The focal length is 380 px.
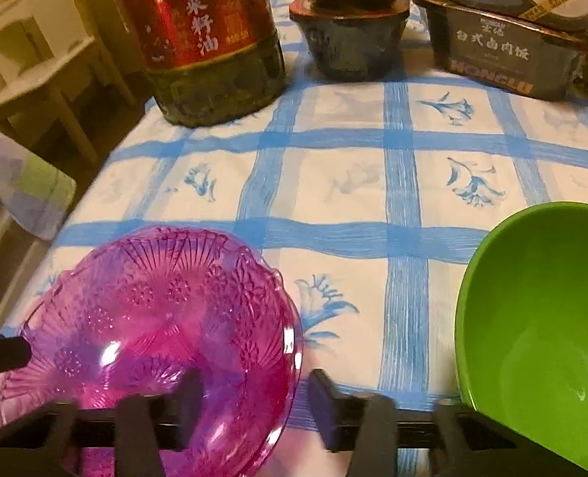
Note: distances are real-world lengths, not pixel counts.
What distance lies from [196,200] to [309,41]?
22.9 cm

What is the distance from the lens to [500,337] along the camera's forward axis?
173mm

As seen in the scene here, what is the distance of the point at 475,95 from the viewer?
1.180ft

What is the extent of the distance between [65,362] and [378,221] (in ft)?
0.764

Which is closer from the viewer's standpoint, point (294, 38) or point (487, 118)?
point (487, 118)

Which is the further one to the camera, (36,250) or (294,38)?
(36,250)

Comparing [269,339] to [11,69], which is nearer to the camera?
[269,339]

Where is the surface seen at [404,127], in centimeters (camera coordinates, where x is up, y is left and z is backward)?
(10.3, -10.2, -33.8)

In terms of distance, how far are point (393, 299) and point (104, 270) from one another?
18.6cm

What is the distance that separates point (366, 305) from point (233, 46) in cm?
27.6

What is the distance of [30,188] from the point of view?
0.624 meters

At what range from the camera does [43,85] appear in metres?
1.017

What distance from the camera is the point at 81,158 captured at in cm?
129.3

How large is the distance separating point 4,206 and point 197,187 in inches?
21.85

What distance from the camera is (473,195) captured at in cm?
27.2

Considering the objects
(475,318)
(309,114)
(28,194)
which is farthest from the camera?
(28,194)

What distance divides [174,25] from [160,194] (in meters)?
0.166

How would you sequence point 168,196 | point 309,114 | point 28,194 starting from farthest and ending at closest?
point 28,194
point 309,114
point 168,196

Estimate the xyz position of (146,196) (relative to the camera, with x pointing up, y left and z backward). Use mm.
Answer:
(41, 133, -336)

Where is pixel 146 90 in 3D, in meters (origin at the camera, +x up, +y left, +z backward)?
(0.715, 0.669, -1.643)

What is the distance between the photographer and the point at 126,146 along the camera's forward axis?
418mm

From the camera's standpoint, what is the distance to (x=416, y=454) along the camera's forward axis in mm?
164

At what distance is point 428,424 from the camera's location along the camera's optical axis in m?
0.081
